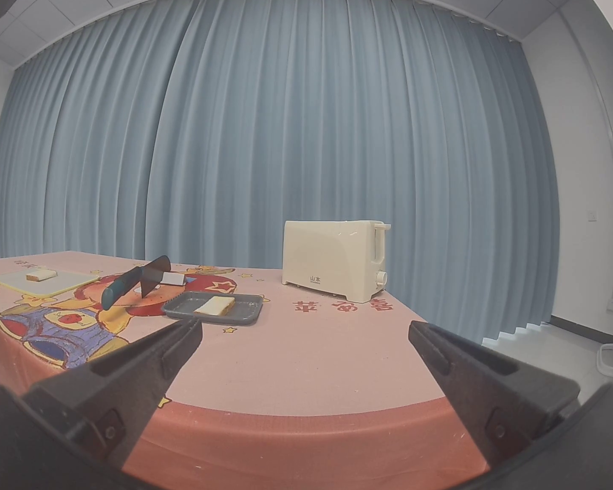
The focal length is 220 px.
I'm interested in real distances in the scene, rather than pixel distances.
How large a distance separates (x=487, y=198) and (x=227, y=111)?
1817 mm

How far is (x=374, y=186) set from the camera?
122.3 centimetres

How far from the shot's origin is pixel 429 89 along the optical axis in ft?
3.841

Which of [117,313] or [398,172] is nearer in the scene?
[117,313]

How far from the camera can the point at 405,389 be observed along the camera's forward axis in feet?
0.609

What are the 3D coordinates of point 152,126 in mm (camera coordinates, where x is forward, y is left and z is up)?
(1093, 983, 721)

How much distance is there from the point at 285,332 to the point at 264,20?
1896 millimetres

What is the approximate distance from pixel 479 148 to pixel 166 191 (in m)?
2.098

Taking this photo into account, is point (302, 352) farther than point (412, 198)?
No

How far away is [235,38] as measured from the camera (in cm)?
106.0

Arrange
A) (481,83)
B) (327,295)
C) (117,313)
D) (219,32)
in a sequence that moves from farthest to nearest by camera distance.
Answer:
(481,83), (219,32), (327,295), (117,313)

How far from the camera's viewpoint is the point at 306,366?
232 mm

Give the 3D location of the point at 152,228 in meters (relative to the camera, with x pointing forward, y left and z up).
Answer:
(1.148, 0.909, 0.077)

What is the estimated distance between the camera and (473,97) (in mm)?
1170

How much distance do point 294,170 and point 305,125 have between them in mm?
282

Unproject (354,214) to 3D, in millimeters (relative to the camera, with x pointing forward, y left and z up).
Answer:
(1235, -276, 172)

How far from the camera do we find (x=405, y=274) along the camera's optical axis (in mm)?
1293

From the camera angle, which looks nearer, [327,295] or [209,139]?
[327,295]

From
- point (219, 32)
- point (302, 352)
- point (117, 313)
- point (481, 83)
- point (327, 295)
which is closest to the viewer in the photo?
point (302, 352)

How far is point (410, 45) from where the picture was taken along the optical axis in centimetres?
113.3

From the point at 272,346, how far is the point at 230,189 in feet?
3.555

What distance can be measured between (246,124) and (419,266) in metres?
1.356

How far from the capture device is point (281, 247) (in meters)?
1.216
